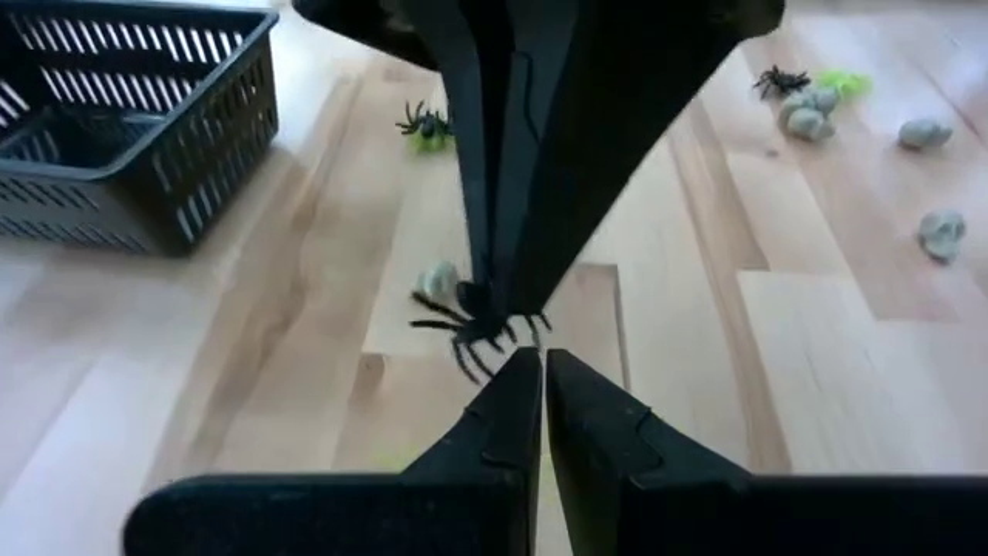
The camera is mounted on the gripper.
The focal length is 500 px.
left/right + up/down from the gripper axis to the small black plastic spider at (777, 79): Right 139 mm / up 67 mm.
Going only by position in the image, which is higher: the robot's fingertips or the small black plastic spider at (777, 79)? The small black plastic spider at (777, 79).
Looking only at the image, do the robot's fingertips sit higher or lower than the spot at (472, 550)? Higher.
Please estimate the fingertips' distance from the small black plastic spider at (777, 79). 245 mm.
